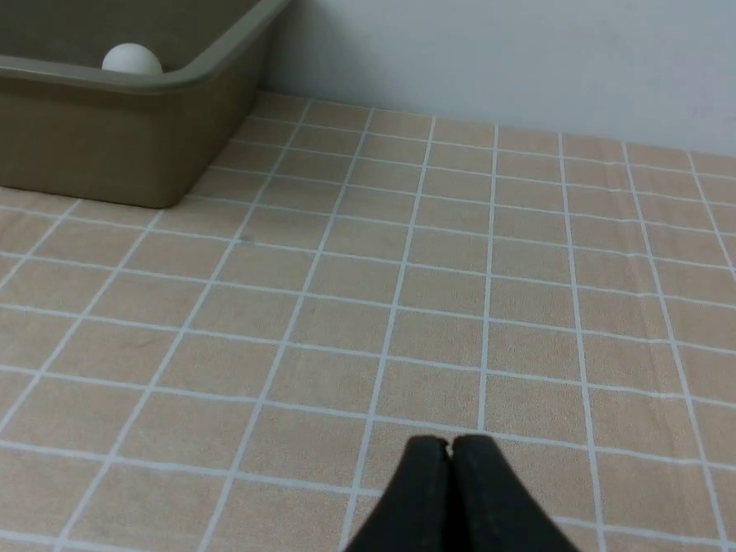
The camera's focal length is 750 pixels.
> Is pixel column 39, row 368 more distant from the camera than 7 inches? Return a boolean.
true
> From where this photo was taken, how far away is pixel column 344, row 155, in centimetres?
~51.7 centimetres
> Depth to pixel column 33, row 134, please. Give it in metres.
~0.417 metres
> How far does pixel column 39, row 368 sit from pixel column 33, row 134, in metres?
~0.144 metres
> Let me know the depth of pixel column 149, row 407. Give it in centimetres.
~32.2 centimetres
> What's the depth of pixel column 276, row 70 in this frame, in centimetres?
~58.8 centimetres
